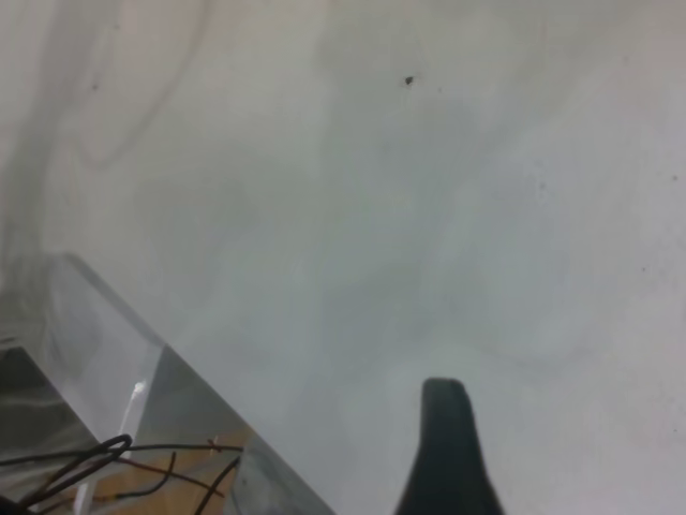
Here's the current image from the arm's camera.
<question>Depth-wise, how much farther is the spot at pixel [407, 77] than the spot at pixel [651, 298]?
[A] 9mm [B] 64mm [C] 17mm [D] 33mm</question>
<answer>B</answer>
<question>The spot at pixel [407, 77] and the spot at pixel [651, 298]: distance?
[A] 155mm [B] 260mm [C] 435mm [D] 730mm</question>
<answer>A</answer>
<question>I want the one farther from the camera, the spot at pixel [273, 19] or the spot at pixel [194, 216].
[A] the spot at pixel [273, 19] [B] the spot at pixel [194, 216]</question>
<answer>B</answer>
